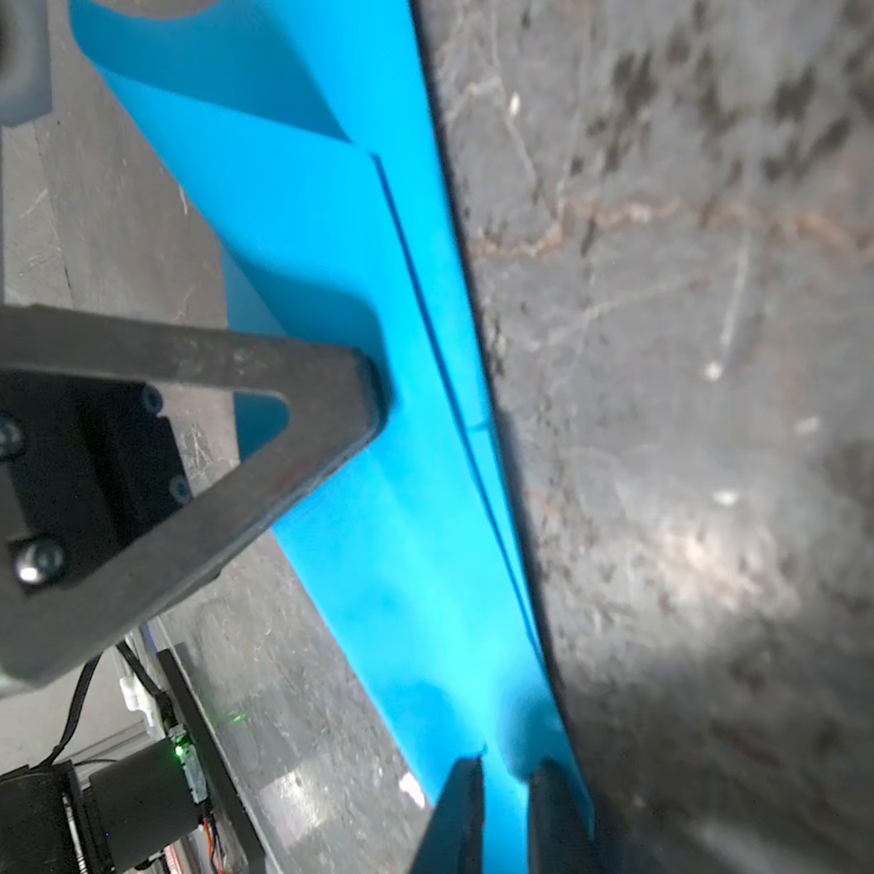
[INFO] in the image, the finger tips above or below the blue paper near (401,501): below
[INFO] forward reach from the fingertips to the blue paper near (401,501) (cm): 3.6
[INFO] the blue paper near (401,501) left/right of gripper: left
